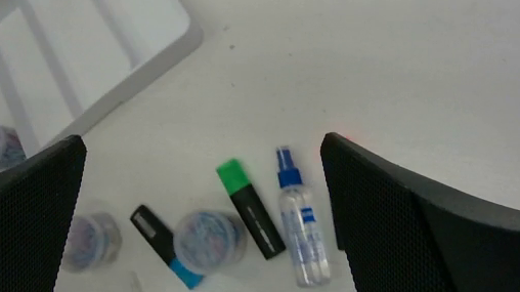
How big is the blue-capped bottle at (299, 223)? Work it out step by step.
Physical size: about 12.9 cm
Endpoints: (282, 146), (314, 285)
Apparent size = sqrt((314 - 282)^2 + (285 - 146)^2) = 143 px
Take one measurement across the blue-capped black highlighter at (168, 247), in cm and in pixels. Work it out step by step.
Physical size: about 10.4 cm
Endpoints: (137, 209), (198, 284)
Apparent size = sqrt((198 - 137)^2 + (284 - 209)^2) = 97 px
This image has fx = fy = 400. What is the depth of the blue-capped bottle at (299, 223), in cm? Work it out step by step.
Distance from the camera = focal length * physical size / apparent size = 400 * 12.9 / 143 = 36.1 cm
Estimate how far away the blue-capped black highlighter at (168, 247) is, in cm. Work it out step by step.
Distance from the camera = focal length * physical size / apparent size = 400 * 10.4 / 97 = 42.9 cm
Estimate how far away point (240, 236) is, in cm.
39.5
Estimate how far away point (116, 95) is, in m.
0.495
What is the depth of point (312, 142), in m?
0.418
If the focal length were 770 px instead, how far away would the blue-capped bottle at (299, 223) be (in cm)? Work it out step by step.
Distance from the camera = focal length * physical size / apparent size = 770 * 12.9 / 143 = 69.5 cm
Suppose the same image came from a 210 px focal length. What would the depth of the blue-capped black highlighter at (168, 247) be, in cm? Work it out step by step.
Distance from the camera = focal length * physical size / apparent size = 210 * 10.4 / 97 = 22.5 cm
